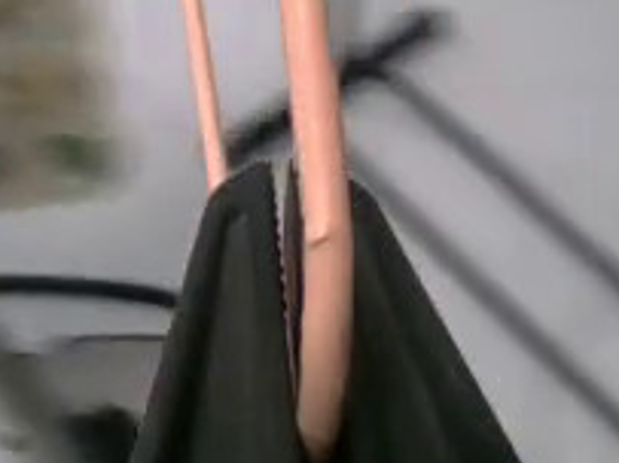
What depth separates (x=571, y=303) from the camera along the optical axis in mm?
1271

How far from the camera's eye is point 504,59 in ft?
4.816

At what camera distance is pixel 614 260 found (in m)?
1.306

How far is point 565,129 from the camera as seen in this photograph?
141.0 centimetres

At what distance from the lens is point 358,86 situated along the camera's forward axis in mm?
1407

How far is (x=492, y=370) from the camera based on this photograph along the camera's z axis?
1220mm

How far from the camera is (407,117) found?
140.0 cm

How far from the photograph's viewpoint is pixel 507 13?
1.511m

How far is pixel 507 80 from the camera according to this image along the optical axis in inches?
57.04

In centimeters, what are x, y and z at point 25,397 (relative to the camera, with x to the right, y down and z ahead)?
(-11.3, 6.6, 38.2)
